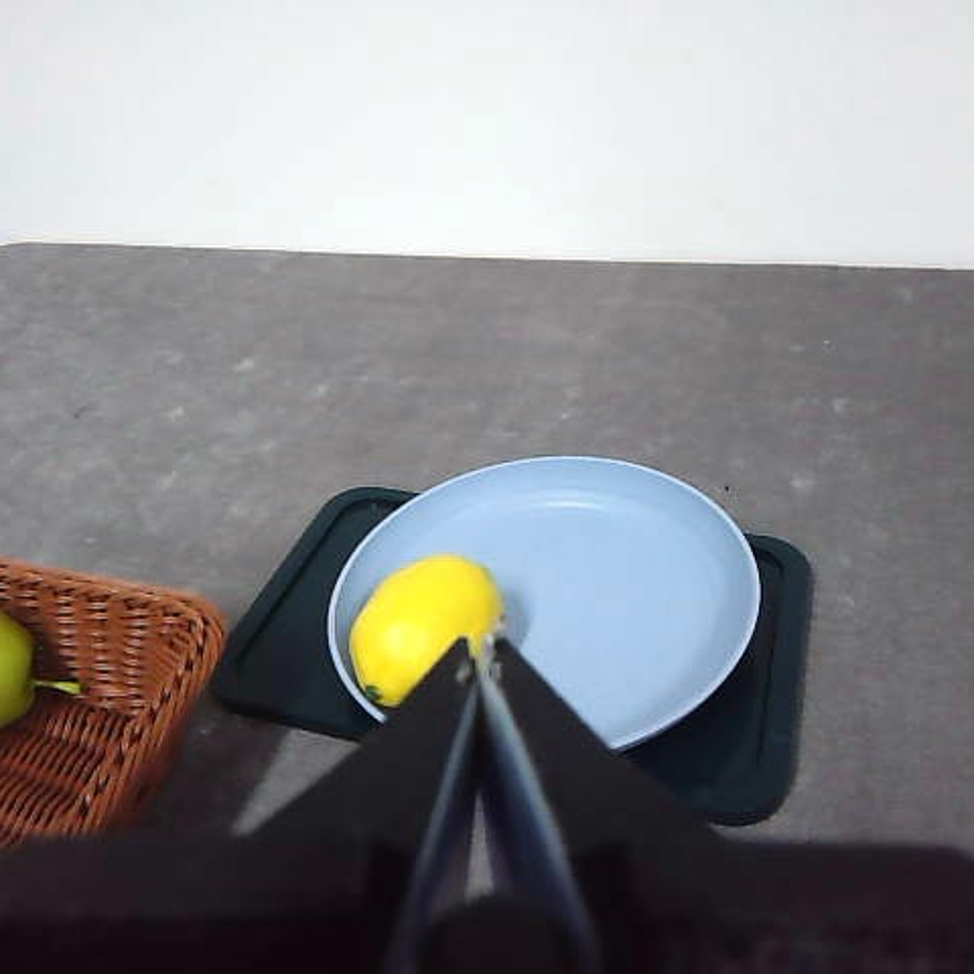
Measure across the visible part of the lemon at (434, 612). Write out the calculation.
Real size ~ 7.0 cm
Endpoints: (354, 665), (489, 576)
Apparent size = sqrt((489 - 354)**2 + (665 - 576)**2) = 162 px
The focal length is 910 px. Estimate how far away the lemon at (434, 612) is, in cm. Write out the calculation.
Distance = focal length * real size / apparent size = 910 * 7.0 / 162 = 39.3 cm
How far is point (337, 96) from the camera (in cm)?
76.6
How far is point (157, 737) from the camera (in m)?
0.350
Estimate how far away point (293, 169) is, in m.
0.823
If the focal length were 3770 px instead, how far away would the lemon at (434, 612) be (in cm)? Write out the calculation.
Distance = focal length * real size / apparent size = 3770 * 7.0 / 162 = 162.9 cm
